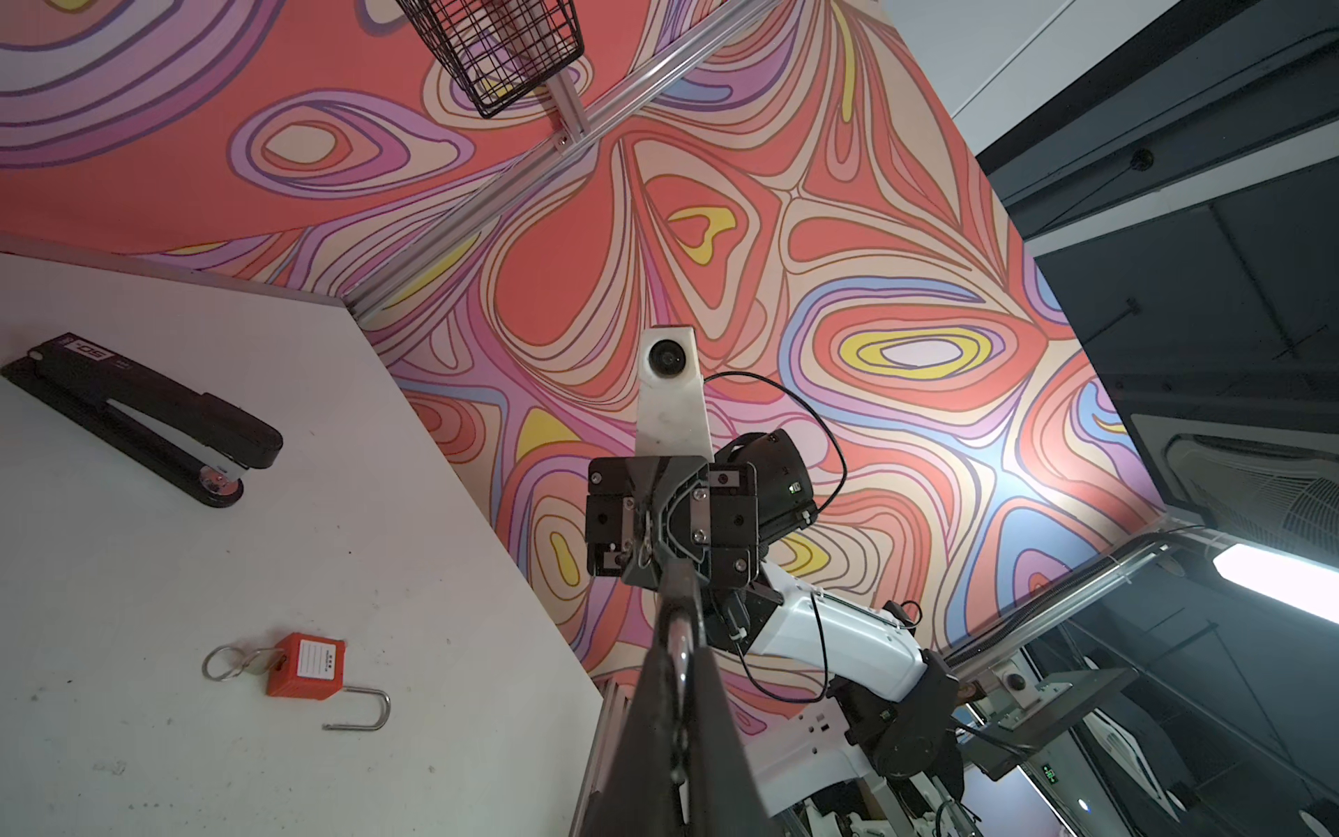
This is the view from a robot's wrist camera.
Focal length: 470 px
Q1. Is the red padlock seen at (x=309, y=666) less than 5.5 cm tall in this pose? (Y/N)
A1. Y

